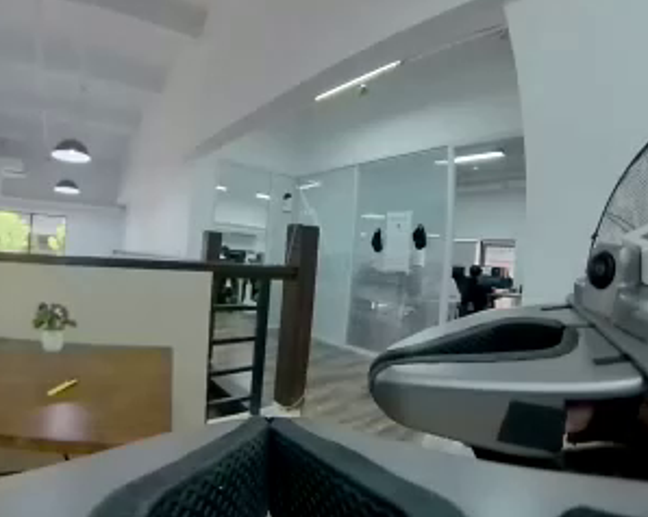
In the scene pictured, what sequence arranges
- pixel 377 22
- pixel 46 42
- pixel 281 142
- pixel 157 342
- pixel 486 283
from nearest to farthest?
pixel 157 342, pixel 377 22, pixel 46 42, pixel 281 142, pixel 486 283

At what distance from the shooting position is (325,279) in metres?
4.519

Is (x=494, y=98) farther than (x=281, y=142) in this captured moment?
No

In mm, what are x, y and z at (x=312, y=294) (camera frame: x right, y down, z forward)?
(-71, 223, 2027)

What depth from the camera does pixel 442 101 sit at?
3.291m

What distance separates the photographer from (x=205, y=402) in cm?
147.3

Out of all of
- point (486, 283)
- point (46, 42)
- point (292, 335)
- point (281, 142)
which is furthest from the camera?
point (486, 283)

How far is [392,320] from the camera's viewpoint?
3740 millimetres

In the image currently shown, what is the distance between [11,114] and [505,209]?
8535 mm

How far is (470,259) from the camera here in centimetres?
594.9

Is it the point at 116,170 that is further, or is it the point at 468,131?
the point at 116,170

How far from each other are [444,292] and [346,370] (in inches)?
49.95

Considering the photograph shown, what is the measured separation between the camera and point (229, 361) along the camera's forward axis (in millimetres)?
2409

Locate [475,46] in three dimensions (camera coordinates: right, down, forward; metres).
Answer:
(1.628, -2.162, 2.981)

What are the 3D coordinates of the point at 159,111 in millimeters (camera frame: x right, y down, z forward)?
(-2392, -2224, 4235)

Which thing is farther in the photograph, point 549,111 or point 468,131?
point 468,131

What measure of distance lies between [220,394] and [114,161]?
524.7cm

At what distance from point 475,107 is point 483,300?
358.7 cm

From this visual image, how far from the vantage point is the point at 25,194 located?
4224mm

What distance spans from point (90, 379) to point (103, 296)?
1.905 feet

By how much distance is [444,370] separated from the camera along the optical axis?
5.10 inches

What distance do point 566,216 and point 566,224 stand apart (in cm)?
2.8

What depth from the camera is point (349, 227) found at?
4.239m
